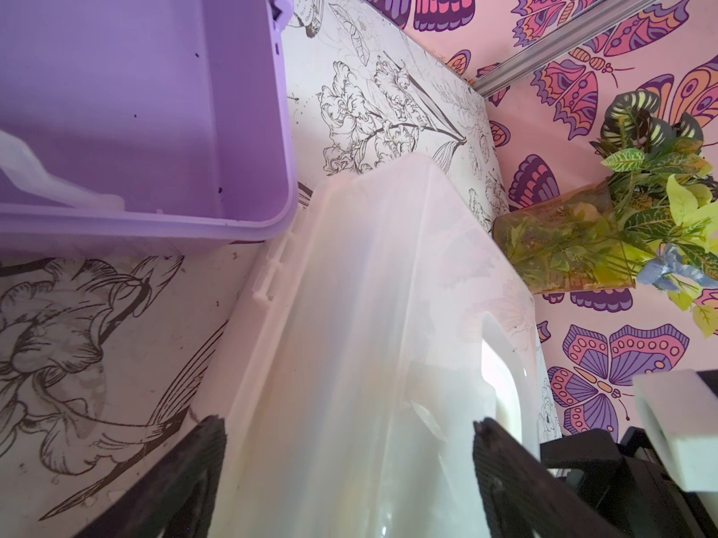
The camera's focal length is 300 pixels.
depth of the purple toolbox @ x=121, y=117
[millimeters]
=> 158 mm.
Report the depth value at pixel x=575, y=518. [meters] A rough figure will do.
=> That's 0.06 m.
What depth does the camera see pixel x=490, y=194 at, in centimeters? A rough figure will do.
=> Its depth is about 57 cm.
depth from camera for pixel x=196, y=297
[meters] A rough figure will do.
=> Its depth is about 0.17 m.
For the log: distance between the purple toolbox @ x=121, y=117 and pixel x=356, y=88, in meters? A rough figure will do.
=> That's roughly 0.23 m.
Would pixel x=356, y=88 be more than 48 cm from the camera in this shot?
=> No
